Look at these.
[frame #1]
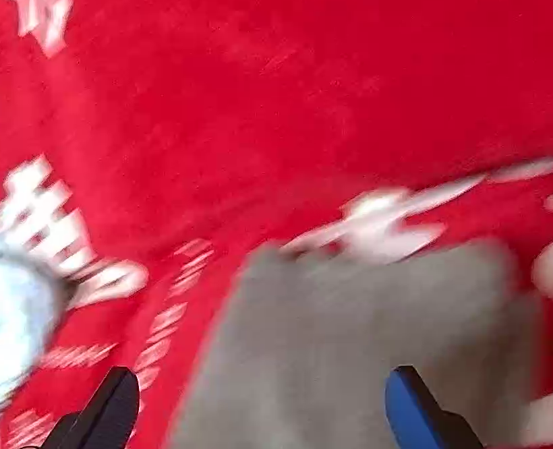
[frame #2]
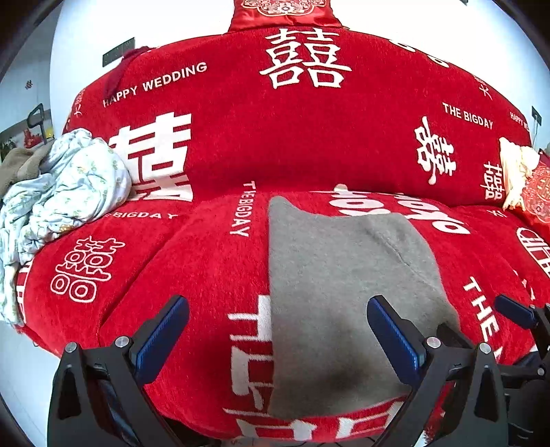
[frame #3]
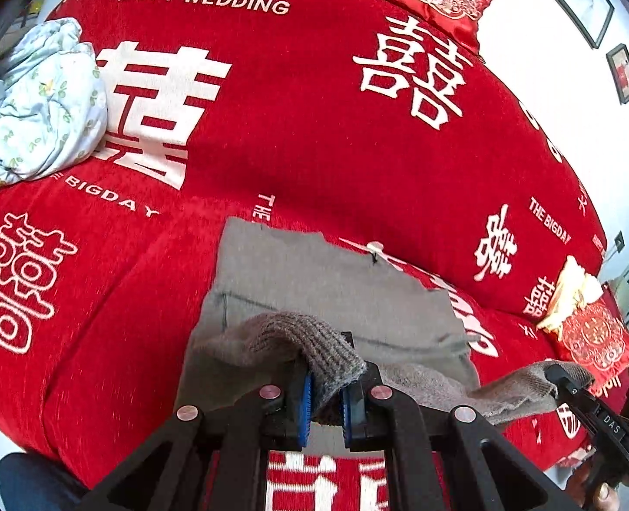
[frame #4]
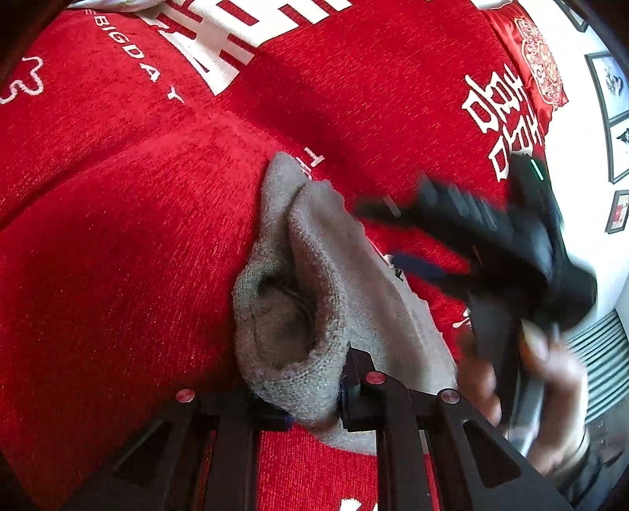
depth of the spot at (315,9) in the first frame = 0.218 m.
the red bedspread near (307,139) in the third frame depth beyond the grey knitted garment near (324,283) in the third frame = 0.070 m.
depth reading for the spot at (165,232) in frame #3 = 0.376 m.
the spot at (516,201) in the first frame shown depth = 0.252 m.
